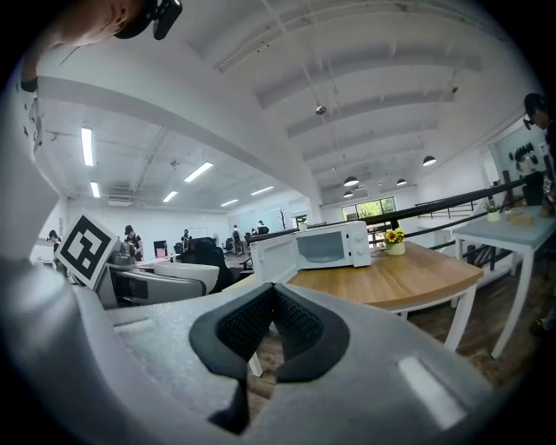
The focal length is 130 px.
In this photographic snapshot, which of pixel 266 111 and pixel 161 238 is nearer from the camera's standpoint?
pixel 266 111

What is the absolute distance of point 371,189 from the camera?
5.128 meters

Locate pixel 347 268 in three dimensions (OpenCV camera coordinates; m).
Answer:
(0.410, 0.276, 0.677)

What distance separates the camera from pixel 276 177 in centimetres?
279.7

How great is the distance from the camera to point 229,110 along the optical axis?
1465 millimetres

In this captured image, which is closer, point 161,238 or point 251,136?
point 251,136

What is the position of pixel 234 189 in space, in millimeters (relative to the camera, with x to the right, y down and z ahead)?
(-1785, -1365, 5522)

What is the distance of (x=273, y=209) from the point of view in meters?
5.556

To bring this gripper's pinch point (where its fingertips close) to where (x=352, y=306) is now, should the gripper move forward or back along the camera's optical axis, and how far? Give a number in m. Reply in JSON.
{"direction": "back", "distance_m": 0.043}

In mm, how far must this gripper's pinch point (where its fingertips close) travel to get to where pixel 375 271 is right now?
694

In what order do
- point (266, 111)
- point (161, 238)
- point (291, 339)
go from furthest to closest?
1. point (161, 238)
2. point (266, 111)
3. point (291, 339)

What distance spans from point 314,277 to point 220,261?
122.6 centimetres

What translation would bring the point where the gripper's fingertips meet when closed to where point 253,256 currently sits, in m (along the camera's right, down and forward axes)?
(-0.088, 0.099, 0.433)

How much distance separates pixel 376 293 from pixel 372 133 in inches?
197.71

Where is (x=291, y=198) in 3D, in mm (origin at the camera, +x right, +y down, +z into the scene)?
(673, -967, 5561)

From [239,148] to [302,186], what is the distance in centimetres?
268.6

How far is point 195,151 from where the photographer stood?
2988 millimetres

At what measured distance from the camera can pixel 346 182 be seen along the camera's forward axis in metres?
3.864

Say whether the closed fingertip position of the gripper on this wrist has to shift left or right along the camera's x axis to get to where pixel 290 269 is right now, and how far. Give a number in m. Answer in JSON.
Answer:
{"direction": "right", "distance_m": 0.092}

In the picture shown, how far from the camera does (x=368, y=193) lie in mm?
5158

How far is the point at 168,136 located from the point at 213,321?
374.8 centimetres

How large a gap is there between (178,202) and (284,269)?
6084mm

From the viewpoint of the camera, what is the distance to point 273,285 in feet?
0.329

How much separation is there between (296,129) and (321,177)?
9.029ft

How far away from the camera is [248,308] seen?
74 millimetres

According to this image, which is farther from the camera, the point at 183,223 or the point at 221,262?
the point at 183,223

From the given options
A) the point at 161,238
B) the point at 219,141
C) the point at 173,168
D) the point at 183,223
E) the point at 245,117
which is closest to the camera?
the point at 219,141
